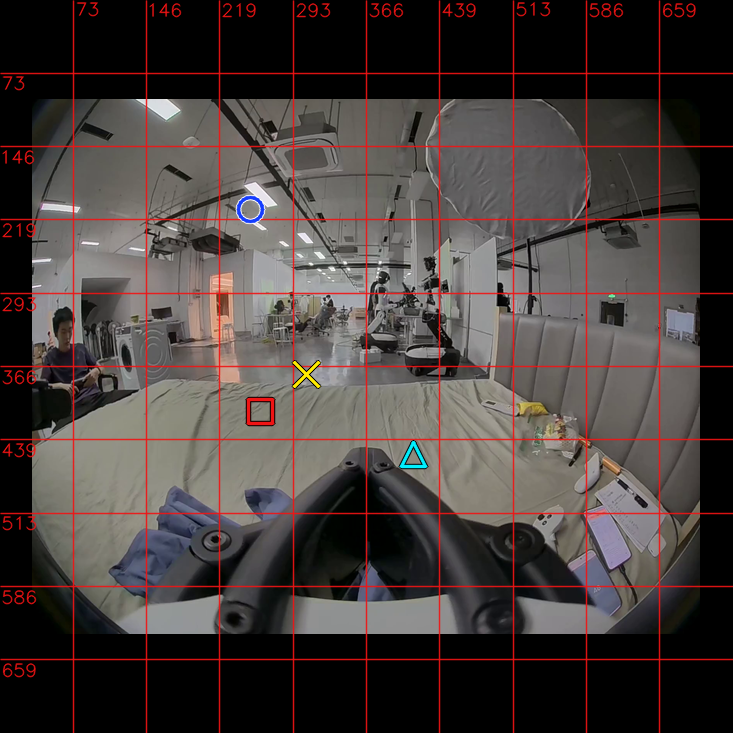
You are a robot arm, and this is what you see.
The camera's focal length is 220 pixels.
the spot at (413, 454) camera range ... 0.5 metres
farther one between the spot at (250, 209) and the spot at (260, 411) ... The spot at (250, 209)
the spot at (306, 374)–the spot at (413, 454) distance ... 2.7 metres
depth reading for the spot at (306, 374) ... 3.1 metres
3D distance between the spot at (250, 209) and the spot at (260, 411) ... 7.7 metres
